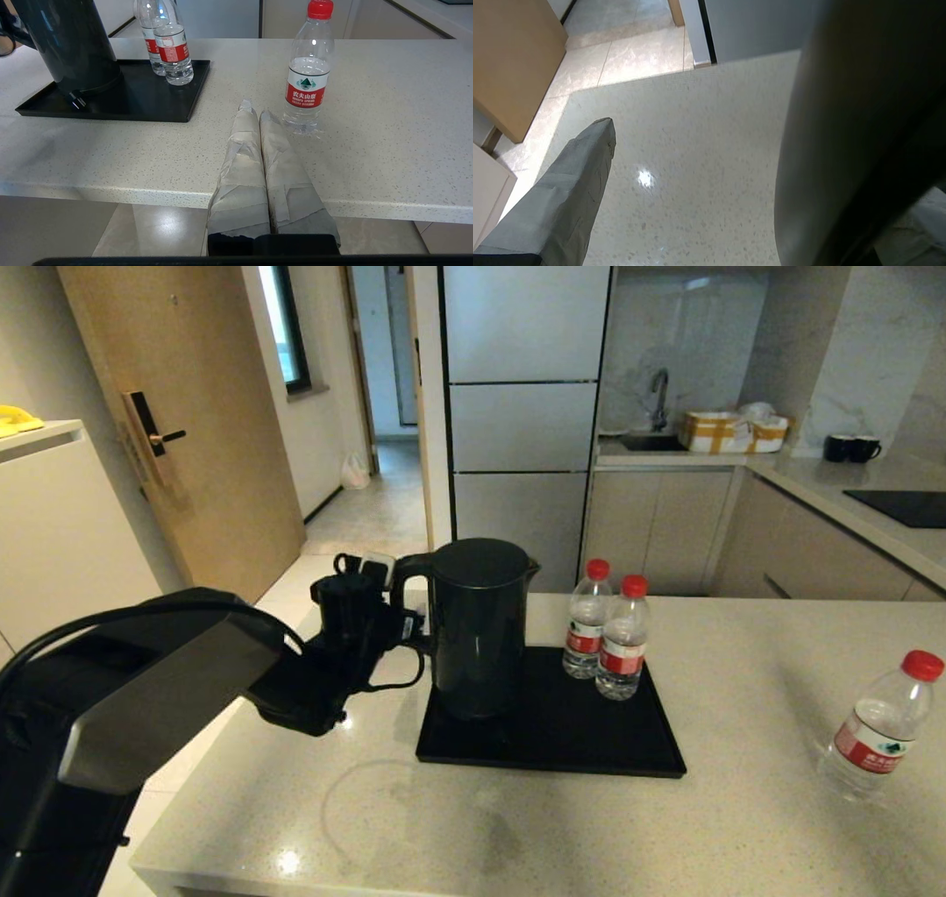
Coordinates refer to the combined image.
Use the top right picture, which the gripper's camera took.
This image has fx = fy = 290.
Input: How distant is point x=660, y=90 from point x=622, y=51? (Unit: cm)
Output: 212.8 cm
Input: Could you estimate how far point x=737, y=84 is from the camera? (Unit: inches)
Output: 14.2 in
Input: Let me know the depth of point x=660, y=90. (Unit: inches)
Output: 15.2 in
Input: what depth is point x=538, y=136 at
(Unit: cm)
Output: 181.5 cm
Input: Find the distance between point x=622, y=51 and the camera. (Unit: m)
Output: 2.329 m
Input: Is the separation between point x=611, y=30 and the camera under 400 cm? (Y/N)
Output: Y
